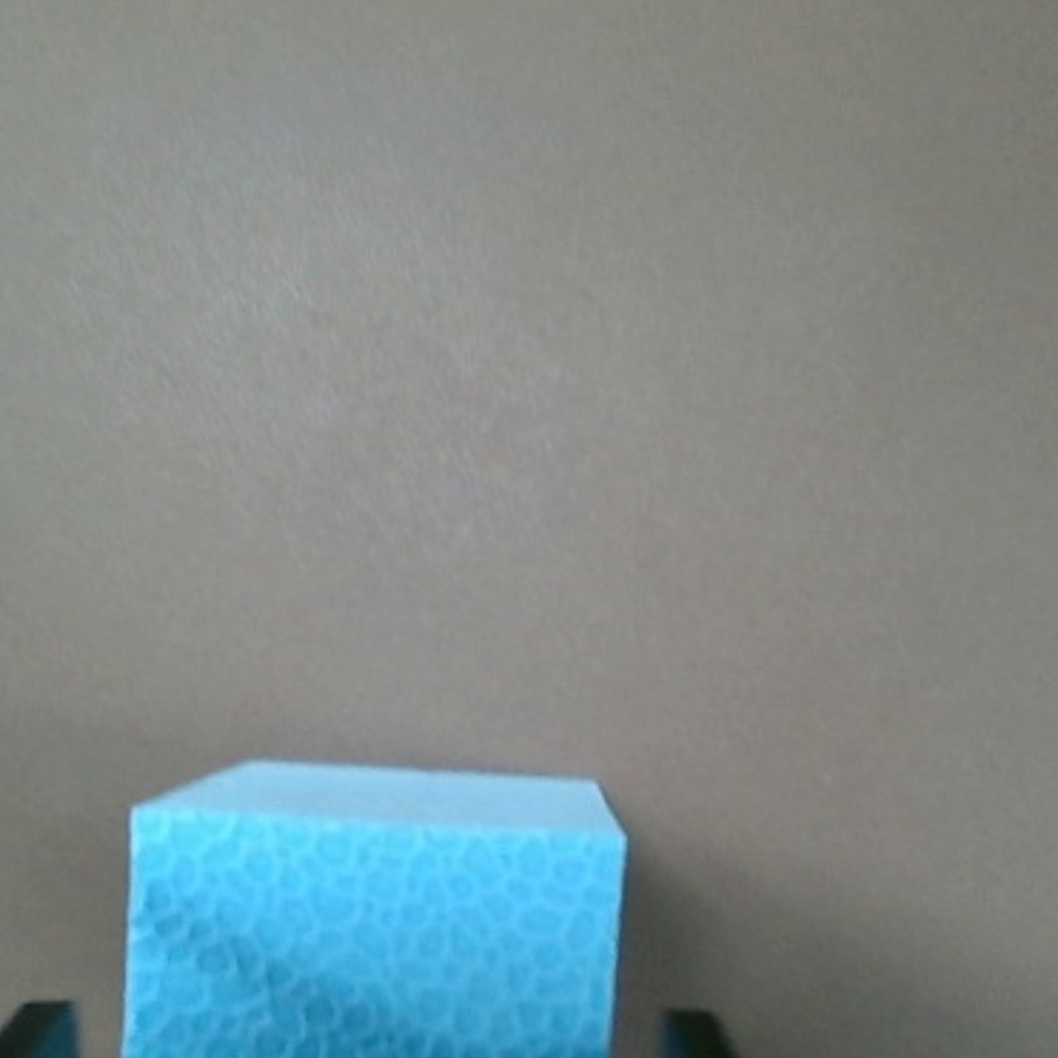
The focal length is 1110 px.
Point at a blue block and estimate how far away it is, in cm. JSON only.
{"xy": [366, 1036], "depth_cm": 13.2}
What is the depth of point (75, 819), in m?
0.19
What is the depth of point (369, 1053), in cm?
13.2
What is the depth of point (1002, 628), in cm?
18.3
